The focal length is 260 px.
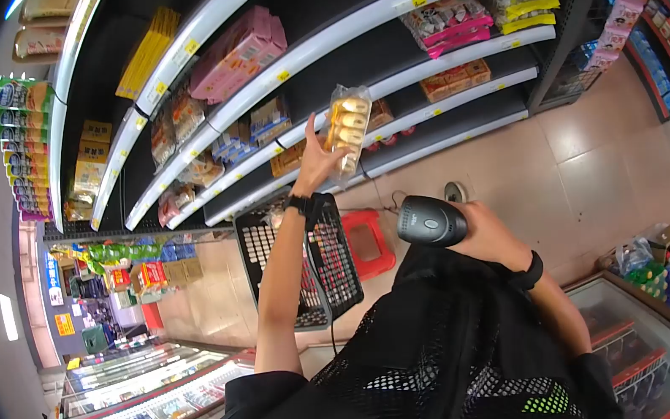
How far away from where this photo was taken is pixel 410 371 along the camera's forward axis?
21.6 centimetres

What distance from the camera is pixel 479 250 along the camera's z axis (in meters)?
0.300

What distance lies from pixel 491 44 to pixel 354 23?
0.384m

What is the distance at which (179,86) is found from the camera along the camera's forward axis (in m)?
0.577

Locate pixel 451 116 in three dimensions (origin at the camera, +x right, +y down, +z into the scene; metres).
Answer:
(0.557, -0.453, 1.109)

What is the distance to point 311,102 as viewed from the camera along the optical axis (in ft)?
2.340

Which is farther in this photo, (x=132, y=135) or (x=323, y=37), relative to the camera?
(x=132, y=135)

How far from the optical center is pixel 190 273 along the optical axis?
2357 mm

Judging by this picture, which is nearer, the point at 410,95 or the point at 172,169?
the point at 172,169

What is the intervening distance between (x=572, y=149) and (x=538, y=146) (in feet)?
0.758

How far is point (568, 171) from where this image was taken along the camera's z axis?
979mm

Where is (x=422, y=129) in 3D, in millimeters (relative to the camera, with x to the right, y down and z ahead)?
(426, -393, 1182)

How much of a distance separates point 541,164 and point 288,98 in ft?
4.281

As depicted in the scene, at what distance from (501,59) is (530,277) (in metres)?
0.745

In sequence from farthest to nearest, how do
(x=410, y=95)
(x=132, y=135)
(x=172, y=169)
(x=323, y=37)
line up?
1. (x=410, y=95)
2. (x=172, y=169)
3. (x=132, y=135)
4. (x=323, y=37)

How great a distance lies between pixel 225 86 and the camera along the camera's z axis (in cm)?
46.5

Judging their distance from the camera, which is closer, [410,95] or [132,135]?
[132,135]

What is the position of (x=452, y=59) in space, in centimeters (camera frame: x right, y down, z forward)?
(28.6, -37.5, 51.9)

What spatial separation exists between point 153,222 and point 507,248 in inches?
61.18

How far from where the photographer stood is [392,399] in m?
0.182

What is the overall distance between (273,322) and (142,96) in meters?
0.481

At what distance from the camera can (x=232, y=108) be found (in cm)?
52.7

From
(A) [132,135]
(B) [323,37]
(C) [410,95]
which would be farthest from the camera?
(C) [410,95]
